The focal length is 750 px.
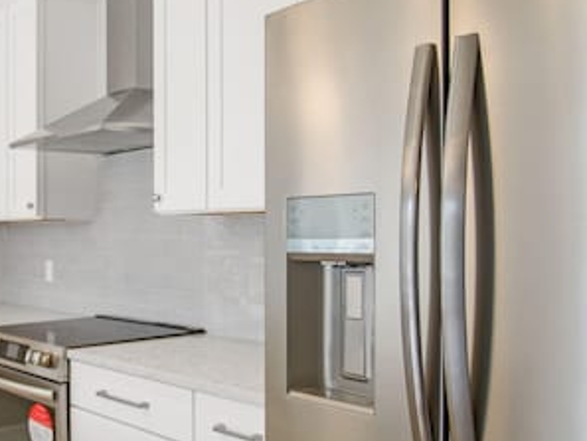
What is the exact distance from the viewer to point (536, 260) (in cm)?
119

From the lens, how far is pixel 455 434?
125 cm

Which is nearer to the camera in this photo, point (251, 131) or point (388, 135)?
point (388, 135)

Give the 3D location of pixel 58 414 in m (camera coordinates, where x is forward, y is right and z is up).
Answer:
(2.50, -0.81, -0.67)

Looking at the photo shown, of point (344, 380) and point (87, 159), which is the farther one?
point (87, 159)

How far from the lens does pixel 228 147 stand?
2.32 metres

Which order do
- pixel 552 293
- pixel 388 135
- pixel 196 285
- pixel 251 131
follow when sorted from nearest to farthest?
pixel 552 293 → pixel 388 135 → pixel 251 131 → pixel 196 285

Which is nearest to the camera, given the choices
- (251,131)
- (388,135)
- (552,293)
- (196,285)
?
(552,293)

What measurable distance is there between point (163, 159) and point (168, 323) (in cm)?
88

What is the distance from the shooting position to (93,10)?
11.6 feet

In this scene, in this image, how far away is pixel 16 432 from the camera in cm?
274

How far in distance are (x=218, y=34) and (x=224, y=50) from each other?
0.06 metres

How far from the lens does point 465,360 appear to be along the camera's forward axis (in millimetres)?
1228

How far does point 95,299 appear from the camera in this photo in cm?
357

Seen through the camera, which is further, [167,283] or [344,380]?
[167,283]

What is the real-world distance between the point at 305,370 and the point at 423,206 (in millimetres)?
514

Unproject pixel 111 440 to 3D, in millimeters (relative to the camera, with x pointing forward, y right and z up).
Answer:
(2337, -583, -702)

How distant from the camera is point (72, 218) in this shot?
11.4 ft

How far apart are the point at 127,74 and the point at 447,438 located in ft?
6.87

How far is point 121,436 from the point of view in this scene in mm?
2300

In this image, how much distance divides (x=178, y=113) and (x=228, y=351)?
83 cm

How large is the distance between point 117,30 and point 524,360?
7.54ft

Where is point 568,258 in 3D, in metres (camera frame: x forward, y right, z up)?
(1.16, 0.40, -0.06)
